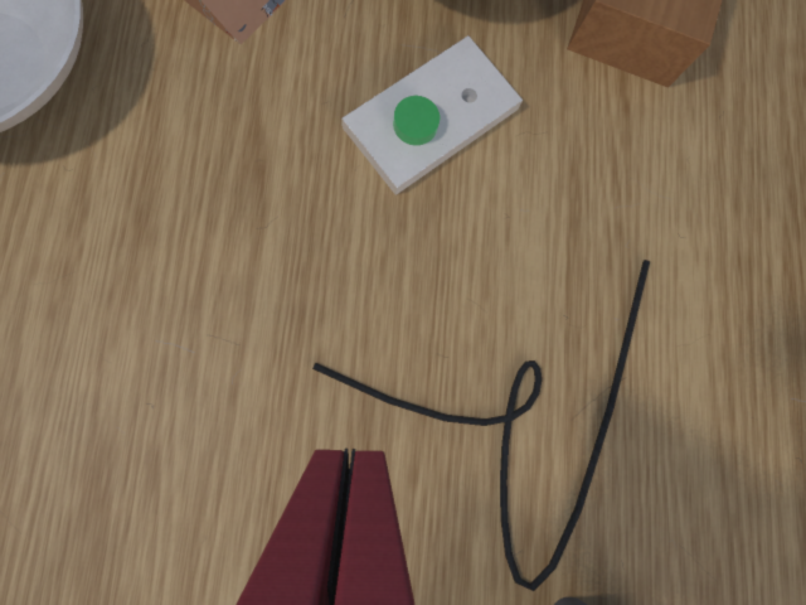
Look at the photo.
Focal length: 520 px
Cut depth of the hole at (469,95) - 0.8 centimetres
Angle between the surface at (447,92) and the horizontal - 0 deg
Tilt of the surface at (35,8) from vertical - 56 deg
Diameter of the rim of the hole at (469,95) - 1.0 centimetres
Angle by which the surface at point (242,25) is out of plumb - 58 deg
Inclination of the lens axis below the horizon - 79 deg
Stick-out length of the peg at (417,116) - 1.0 centimetres
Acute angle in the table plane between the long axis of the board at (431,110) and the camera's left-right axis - 38 deg
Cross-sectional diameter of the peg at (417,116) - 2.8 centimetres
